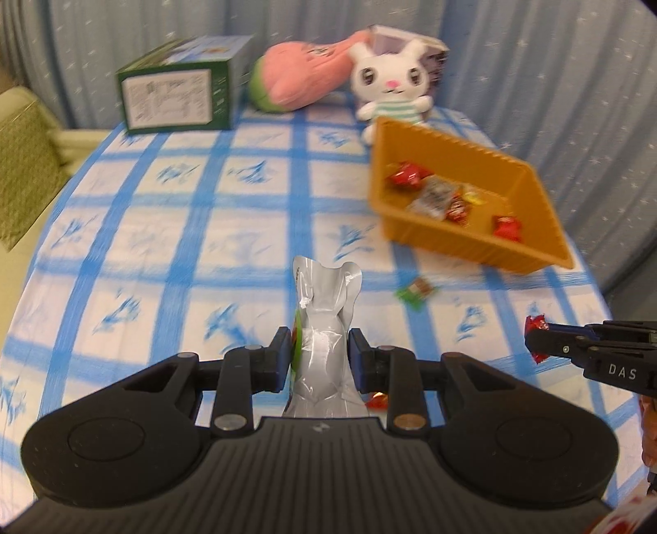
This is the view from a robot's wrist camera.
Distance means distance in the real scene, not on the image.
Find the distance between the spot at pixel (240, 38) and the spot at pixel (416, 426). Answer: Around 70.3 cm.
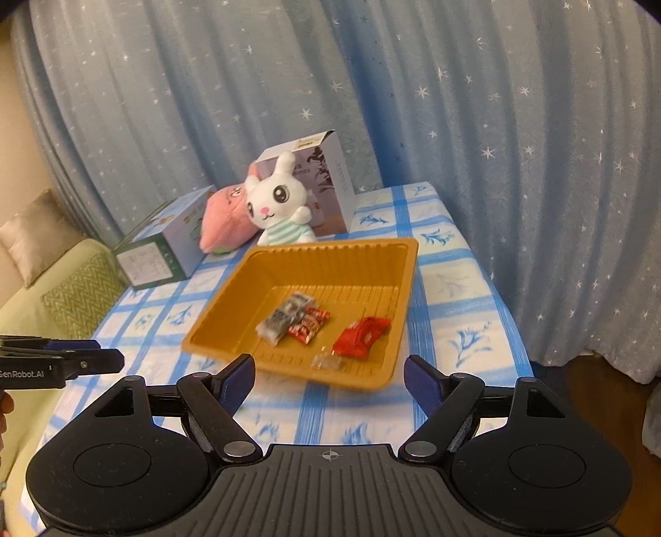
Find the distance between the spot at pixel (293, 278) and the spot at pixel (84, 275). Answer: Around 120.7 cm.
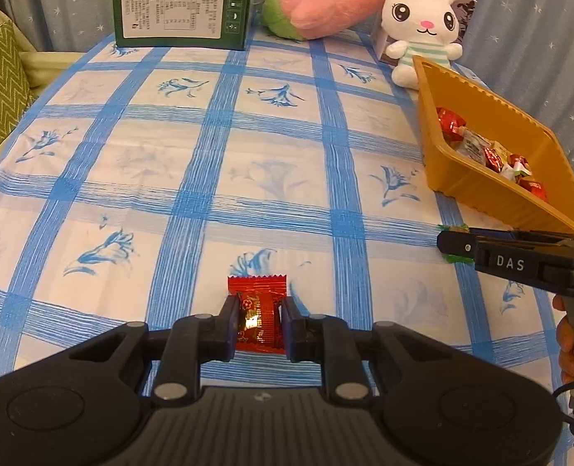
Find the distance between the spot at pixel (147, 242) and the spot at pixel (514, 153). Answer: Around 49.7 cm.
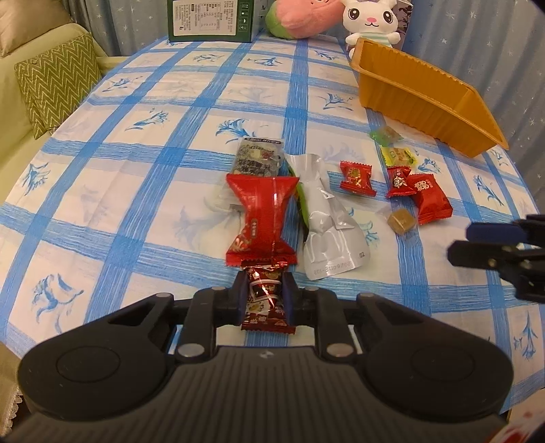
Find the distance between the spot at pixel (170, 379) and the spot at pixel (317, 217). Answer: Around 15.6 cm.
